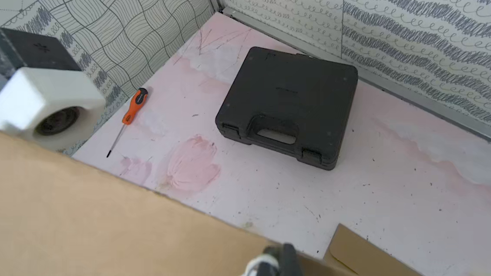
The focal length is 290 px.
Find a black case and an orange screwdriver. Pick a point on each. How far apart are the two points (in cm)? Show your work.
Black case: at (291, 93), depth ≈ 54.7 cm
Orange screwdriver: at (140, 97), depth ≈ 66.6 cm
Difference in the image plane ≈ 33.7 cm
Depth difference = 66.6 - 54.7 = 11.9 cm
Distance = √(difference in the image plane² + depth difference²) = √(33.7² + 11.9²) = 35.7 cm
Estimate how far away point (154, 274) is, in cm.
10.0
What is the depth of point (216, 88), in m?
0.67
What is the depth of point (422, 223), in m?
0.46
